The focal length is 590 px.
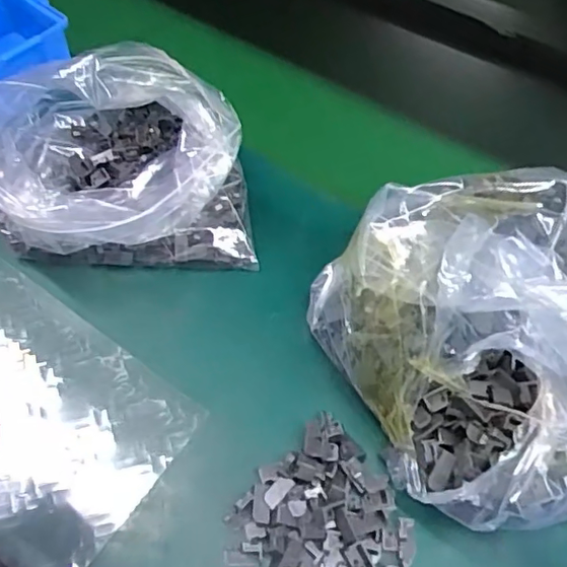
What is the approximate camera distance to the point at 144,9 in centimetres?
63.9

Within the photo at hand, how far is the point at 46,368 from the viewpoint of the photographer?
15.50 inches

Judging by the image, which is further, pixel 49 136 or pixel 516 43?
pixel 516 43

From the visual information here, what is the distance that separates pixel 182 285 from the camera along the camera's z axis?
0.442m

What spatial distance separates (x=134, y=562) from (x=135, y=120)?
1.076 ft

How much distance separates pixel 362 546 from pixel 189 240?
9.29 inches

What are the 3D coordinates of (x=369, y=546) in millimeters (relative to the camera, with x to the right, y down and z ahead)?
(48, 148, 339)

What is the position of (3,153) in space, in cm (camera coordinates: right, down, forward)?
(-20.8, -9.6, 42.0)

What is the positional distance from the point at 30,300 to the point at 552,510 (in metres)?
0.354

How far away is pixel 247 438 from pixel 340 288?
114 millimetres

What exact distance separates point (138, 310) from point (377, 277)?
0.180 meters

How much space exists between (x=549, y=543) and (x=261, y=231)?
280mm

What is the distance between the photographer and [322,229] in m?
0.461

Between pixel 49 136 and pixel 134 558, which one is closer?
pixel 134 558

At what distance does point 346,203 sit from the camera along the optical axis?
1.552 feet

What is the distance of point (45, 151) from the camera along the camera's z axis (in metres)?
0.435

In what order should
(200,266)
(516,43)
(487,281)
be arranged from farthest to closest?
(516,43) > (200,266) > (487,281)

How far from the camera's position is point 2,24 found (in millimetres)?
543

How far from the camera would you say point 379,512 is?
1.127ft

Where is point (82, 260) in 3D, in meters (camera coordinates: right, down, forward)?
(-0.153, -0.018, 0.438)

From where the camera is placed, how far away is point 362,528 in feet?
1.117

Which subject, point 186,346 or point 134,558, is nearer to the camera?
point 134,558

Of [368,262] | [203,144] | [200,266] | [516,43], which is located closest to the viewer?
[368,262]
